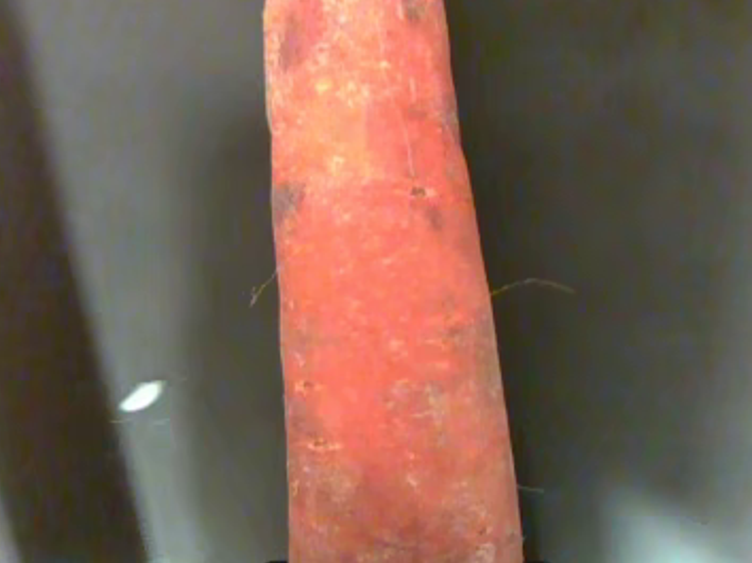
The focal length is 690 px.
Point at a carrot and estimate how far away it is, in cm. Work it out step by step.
Position in the image: (404, 521)
Opposite edges: (283, 358), (495, 349)
Size in the image = √((495 - 283)² + (358 - 349)²) = 212 px
Physical size ≈ 2.4 cm
Depth = focal length · physical size / size in the image = 690 · 2.4 / 212 = 7.8 cm
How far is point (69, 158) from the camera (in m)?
0.091
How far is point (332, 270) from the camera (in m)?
0.073
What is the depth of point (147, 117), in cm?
8.9
